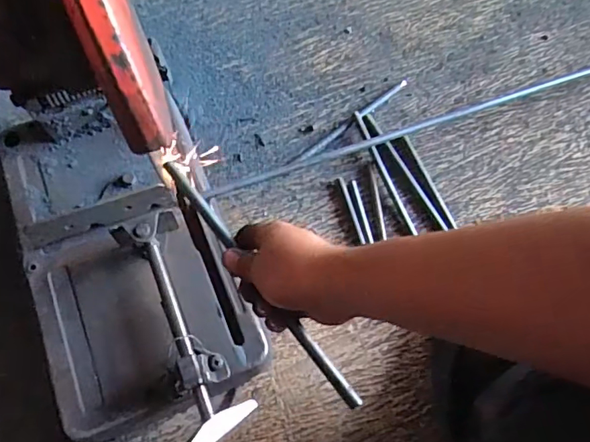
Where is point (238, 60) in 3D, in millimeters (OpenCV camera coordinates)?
(-97, -275, 842)

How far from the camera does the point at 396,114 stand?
2.666 feet

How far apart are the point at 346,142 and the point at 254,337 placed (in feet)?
1.127

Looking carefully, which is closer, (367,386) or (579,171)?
(367,386)

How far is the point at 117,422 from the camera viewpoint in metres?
0.572

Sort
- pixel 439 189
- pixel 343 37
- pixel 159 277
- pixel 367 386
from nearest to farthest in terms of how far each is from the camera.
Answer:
1. pixel 159 277
2. pixel 367 386
3. pixel 439 189
4. pixel 343 37

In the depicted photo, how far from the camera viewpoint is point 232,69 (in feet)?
2.737

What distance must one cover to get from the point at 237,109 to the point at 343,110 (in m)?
0.176

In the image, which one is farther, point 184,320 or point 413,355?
point 413,355

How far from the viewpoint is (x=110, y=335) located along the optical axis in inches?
23.67

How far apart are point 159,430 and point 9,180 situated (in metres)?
0.393

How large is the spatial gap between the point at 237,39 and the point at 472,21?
1.403 feet

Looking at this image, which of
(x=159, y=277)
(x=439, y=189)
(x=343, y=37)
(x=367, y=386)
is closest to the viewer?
(x=159, y=277)

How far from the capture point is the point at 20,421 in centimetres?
62.0

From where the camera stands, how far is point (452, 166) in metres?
0.787

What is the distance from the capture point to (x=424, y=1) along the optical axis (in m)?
0.907

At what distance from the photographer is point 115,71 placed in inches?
11.40

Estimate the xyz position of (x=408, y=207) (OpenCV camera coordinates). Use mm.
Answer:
(173, -20, 751)

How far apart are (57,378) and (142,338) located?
10.6 cm

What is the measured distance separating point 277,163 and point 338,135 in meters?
0.107

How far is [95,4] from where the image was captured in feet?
0.901

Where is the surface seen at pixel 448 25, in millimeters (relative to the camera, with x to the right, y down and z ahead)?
(277, -355, 890)

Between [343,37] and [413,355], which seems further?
[343,37]
